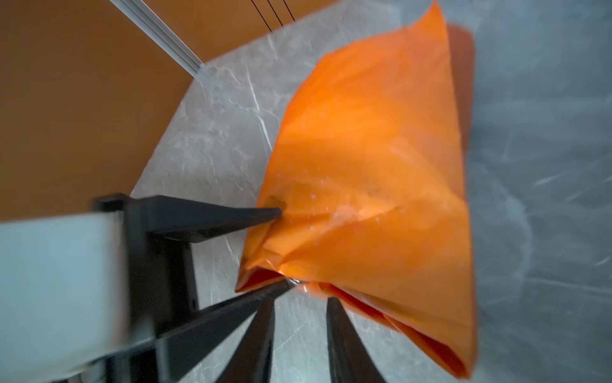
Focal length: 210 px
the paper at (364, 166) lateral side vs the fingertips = right
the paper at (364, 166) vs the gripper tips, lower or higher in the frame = higher
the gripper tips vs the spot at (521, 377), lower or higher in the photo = higher
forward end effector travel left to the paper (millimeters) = 61
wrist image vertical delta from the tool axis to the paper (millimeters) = up by 38
